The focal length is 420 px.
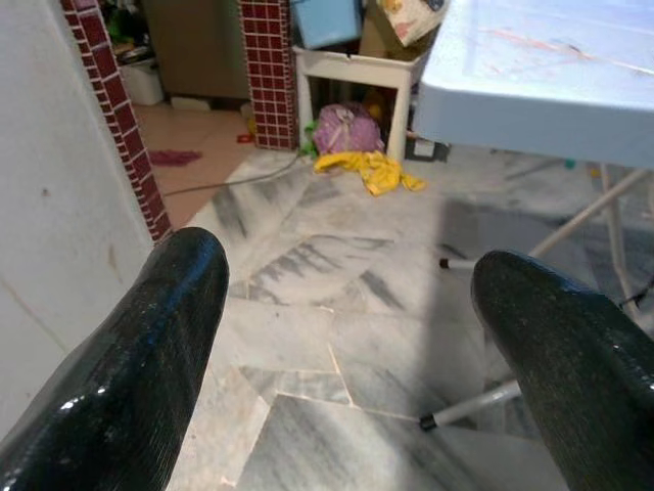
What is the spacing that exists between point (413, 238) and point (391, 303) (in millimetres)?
287

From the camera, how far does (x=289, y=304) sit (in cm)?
111.7

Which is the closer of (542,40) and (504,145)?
(504,145)

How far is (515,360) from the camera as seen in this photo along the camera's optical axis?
86mm

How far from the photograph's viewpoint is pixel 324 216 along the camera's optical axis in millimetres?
1412

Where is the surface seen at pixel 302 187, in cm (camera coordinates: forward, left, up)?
(155.0, 11.1, 22.1)

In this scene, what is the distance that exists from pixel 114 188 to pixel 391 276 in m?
0.742

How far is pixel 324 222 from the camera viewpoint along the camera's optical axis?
138.8 cm

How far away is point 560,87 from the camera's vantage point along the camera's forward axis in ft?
0.963

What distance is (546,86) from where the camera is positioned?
0.295m

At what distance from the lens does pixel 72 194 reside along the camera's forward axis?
70.8 centimetres

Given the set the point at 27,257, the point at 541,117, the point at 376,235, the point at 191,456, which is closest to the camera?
the point at 541,117

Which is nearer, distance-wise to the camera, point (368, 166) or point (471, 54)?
point (471, 54)

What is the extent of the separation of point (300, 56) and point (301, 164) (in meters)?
0.402

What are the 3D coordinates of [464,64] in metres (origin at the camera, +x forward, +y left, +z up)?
(0.328, -0.105, 0.145)

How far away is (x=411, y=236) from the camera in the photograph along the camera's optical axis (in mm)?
1329

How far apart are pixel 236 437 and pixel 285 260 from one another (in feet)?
1.755

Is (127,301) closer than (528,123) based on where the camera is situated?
Yes

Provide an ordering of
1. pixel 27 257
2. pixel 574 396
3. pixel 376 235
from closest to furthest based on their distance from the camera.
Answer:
pixel 574 396 → pixel 27 257 → pixel 376 235

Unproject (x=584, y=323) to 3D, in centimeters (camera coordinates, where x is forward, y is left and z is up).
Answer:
(6.9, -4.2, -1.3)

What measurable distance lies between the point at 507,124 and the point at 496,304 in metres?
0.248

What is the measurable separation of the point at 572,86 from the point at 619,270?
2.888 ft

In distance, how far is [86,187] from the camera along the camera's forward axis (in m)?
0.735
